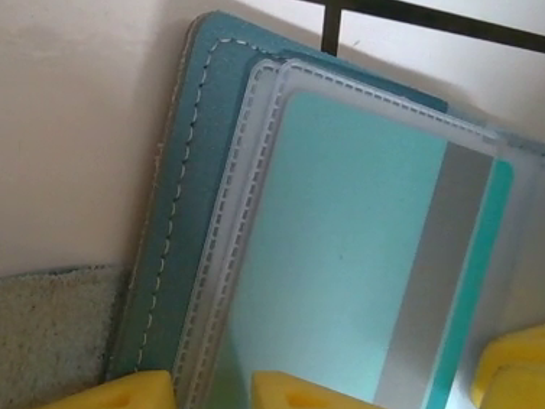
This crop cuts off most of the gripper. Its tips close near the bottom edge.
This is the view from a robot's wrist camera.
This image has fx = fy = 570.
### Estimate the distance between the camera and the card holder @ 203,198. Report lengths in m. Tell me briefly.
Maybe 0.089 metres.

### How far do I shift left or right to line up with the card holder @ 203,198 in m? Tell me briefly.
0.001 metres left, roughly.

